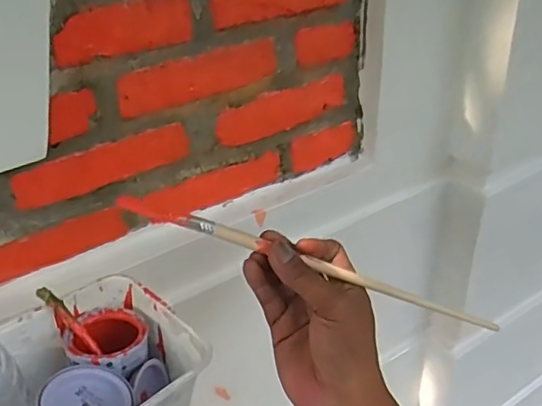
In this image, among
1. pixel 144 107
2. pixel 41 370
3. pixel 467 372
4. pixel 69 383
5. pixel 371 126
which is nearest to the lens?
pixel 69 383

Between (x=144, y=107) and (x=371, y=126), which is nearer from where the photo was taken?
(x=144, y=107)

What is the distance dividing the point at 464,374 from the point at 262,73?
1.02 meters

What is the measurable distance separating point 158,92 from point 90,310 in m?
0.19

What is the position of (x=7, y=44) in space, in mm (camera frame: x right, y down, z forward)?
(-181, -109, 376)

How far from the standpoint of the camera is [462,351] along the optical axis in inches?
33.09

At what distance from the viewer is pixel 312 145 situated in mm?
602

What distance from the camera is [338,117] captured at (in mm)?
605

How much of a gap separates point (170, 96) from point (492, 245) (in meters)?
0.91

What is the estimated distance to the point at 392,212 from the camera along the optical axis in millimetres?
763

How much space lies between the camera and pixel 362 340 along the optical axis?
1.272ft

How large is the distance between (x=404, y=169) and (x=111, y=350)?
0.44 meters

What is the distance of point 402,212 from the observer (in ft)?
2.48

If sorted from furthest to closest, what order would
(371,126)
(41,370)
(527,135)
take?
(527,135) → (371,126) → (41,370)

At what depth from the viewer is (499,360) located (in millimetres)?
1202

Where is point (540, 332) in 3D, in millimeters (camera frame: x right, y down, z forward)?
(554, 268, 1109)

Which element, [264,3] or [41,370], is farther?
[264,3]

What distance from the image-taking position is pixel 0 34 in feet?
1.22

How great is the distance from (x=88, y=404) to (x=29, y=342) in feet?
0.24

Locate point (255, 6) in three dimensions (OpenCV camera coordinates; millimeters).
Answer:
(-14, -175, 483)

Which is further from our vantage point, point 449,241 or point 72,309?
point 449,241

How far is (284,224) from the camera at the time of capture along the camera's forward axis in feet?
2.52

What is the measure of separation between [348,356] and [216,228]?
0.435 feet
